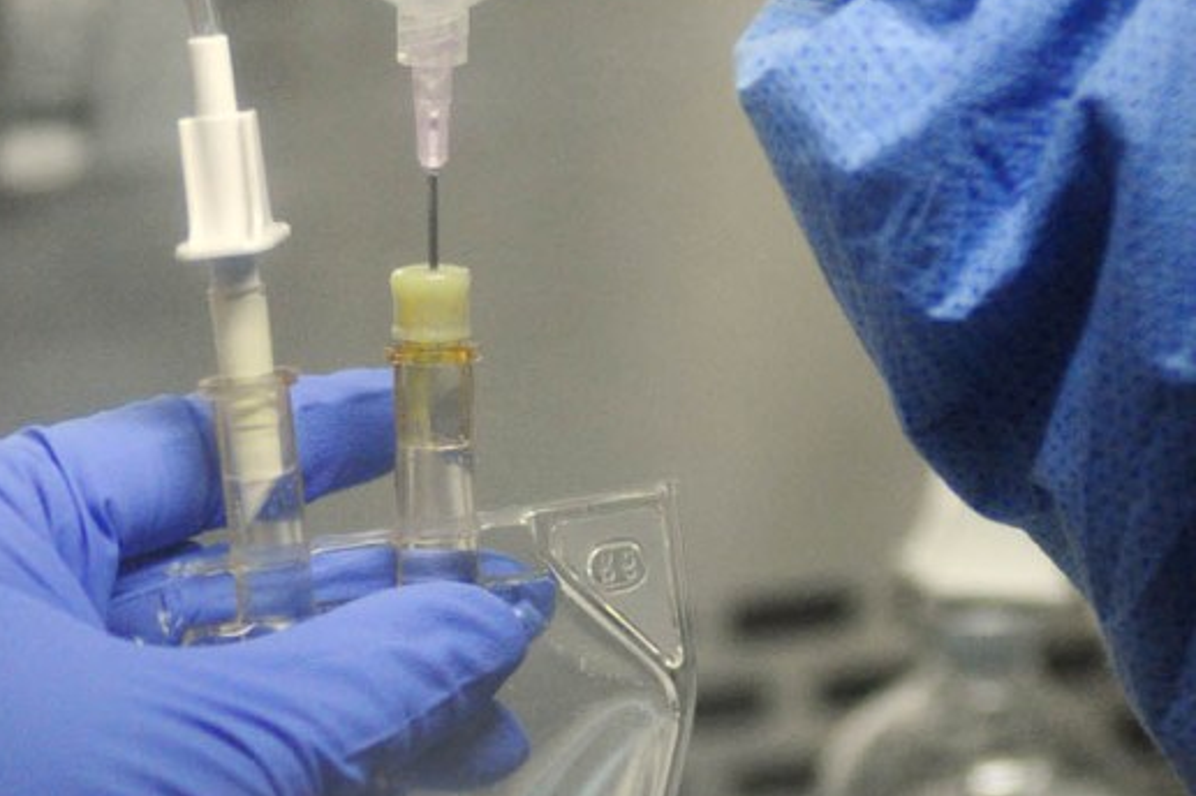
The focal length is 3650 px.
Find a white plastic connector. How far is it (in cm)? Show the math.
Pixel: (223, 165)
Endpoints: (209, 38), (234, 258)
Size in the image = sqrt((234 - 209)**2 + (258 - 38)**2) = 221 px
Physical size ~ 2.6 cm
Depth = focal length * physical size / size in the image = 3650 * 2.6 / 221 = 42.9 cm
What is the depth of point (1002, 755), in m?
0.61
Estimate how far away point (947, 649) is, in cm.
60.5
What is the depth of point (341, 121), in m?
0.54
